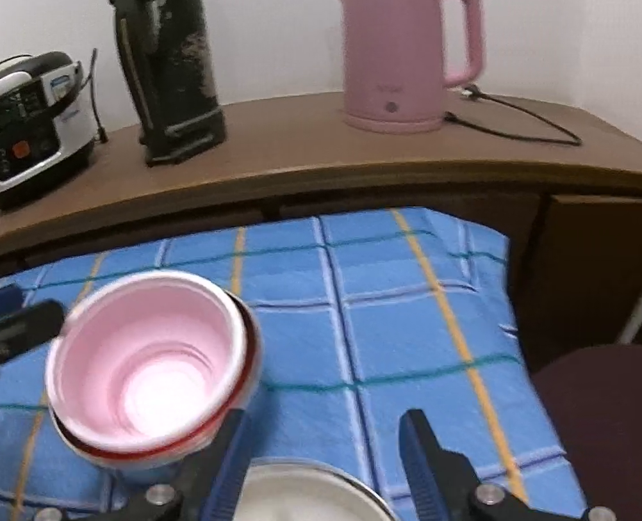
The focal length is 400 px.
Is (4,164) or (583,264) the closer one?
(4,164)

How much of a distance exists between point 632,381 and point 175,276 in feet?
1.694

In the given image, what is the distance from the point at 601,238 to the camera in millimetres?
481

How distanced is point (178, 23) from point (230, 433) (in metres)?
0.455

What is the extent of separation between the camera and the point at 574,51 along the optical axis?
66.3cm

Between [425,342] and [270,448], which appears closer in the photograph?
[270,448]

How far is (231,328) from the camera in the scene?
0.653ft

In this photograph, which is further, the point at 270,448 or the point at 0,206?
the point at 0,206

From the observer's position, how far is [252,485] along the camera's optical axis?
0.148m

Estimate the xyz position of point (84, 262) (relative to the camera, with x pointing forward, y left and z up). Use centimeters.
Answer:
(37.3, 25.8, 0.7)

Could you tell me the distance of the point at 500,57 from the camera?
2.256 feet

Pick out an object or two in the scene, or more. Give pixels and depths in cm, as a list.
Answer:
- rice cooker (20, 129): 38.3 cm
- black flask (167, 36): 37.7 cm
- pink bowl (148, 356): 23.6 cm
- wooden sideboard (398, 164): 40.7 cm
- red-rimmed bowl (154, 452): 14.2 cm
- pink kettle (398, 49): 43.1 cm

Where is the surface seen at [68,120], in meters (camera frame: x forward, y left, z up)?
(0.442, 0.349, 0.212)

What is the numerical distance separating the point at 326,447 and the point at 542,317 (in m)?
0.503

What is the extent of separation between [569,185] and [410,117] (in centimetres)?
22.9

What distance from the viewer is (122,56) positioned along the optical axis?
0.359 metres

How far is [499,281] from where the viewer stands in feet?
1.181

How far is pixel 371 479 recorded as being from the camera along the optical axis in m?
0.183
